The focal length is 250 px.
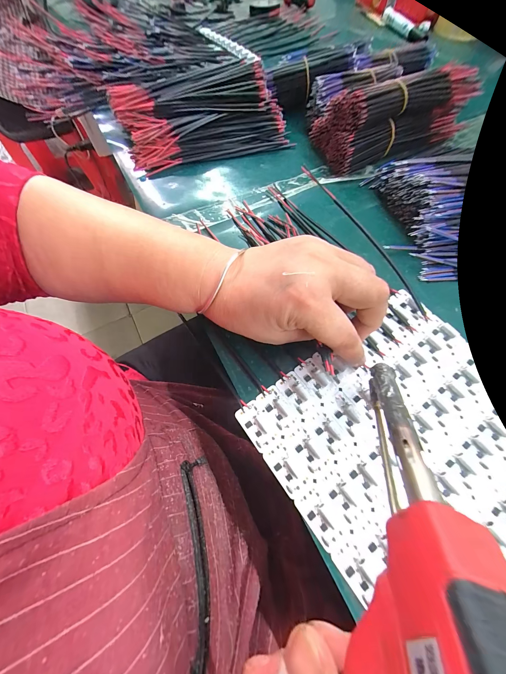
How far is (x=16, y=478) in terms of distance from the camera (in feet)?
0.331

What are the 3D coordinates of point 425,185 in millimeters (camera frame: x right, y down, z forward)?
(175, -155, 251)

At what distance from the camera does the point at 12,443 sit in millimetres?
104

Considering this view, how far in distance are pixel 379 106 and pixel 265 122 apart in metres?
0.144

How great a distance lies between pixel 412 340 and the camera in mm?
217

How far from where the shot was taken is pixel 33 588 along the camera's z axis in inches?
3.52

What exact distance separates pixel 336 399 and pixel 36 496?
0.182 m

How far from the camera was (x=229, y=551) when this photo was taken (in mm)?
229

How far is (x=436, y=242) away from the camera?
0.250m

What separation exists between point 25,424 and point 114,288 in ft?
0.411

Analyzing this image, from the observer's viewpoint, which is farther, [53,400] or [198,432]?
[198,432]

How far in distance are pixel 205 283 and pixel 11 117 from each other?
4.380ft

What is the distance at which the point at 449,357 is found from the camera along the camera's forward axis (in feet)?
0.690

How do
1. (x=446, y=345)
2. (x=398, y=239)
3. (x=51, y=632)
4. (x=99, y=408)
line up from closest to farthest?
(x=51, y=632)
(x=99, y=408)
(x=446, y=345)
(x=398, y=239)

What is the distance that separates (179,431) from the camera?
24.1cm

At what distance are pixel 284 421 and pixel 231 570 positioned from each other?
15.3cm

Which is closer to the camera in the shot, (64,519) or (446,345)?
(64,519)

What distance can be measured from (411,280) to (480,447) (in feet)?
0.509

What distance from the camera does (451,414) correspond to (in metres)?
0.189

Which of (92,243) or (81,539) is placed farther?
(92,243)

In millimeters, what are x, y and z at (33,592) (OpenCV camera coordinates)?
(-79, 92, 89)

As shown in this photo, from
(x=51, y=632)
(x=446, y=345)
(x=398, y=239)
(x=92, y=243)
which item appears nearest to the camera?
(x=51, y=632)

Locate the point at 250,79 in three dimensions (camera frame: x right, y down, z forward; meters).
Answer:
(-0.003, -0.349, 0.334)
